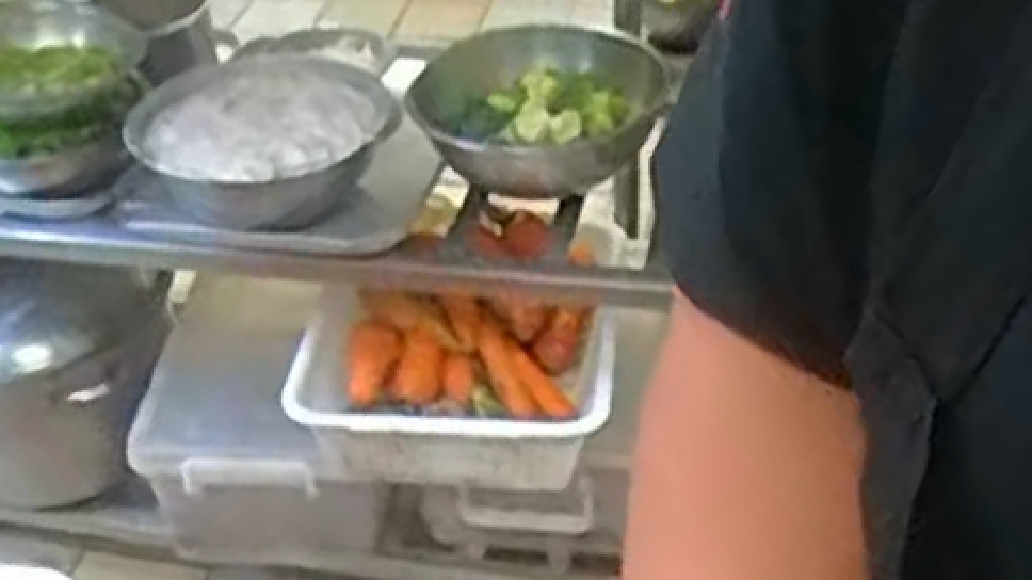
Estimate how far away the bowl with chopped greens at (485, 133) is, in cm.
148.0
